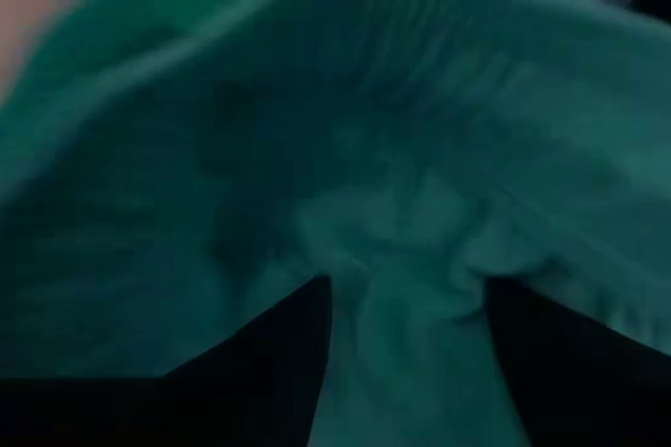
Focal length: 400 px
Q1. How far to go forward till I'm level with the cloth at pixel (403,268)? [cm] Just the number.
A1. 2.1

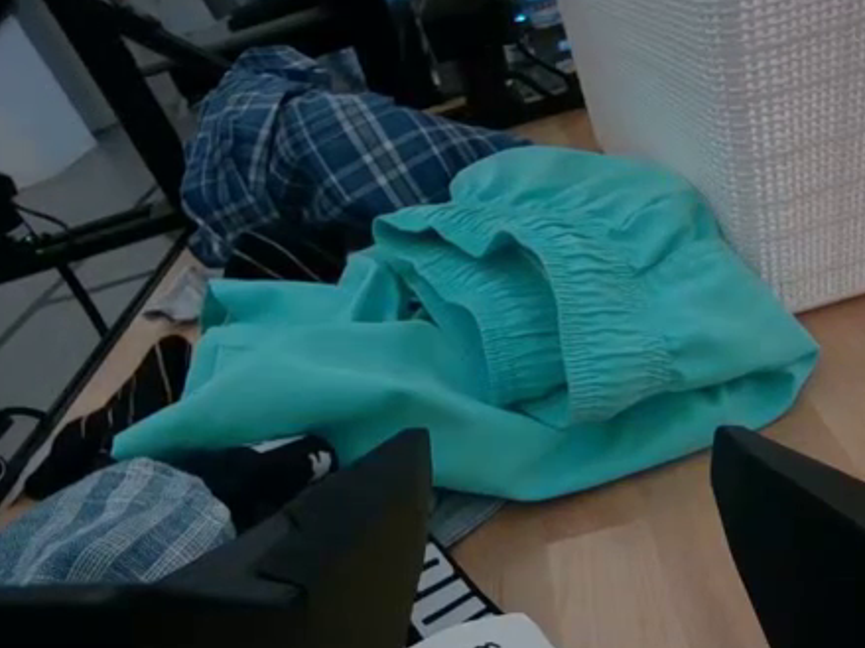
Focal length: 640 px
Q2. How far to go forward till I'm level with the turquoise garment at pixel (548,320)? [cm] Just the number.
A2. 17.0

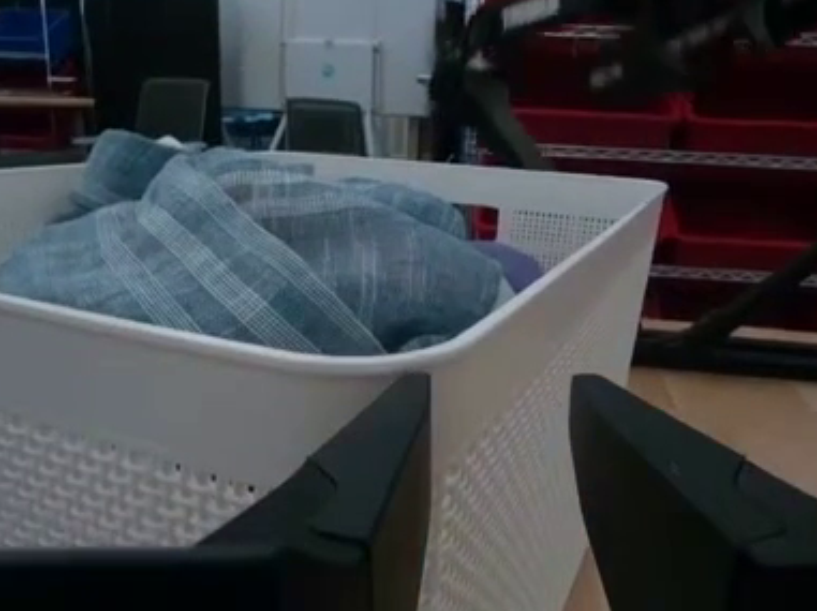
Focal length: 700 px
Q3. How far to go forward till I'm level with the striped cloth at pixel (249,247)? [cm] Just the number.
A3. 12.6

